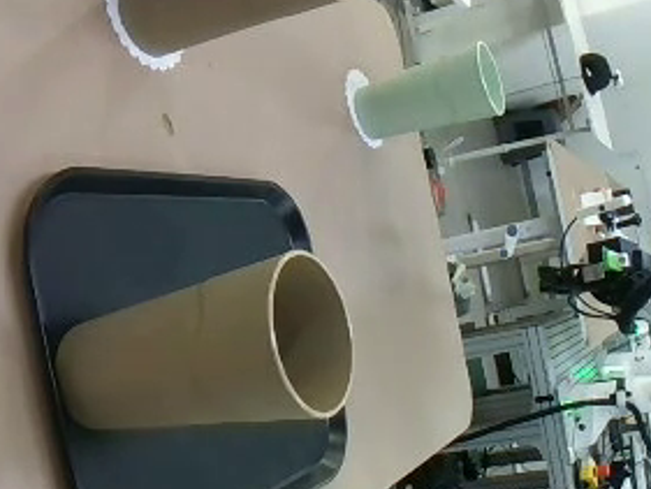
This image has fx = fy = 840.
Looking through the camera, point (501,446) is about 2725 mm away.
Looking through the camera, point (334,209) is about 811 mm away.
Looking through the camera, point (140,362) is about 431 mm away.
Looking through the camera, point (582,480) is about 2460 mm away.
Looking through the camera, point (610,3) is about 3564 mm away.
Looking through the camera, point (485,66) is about 893 mm away.
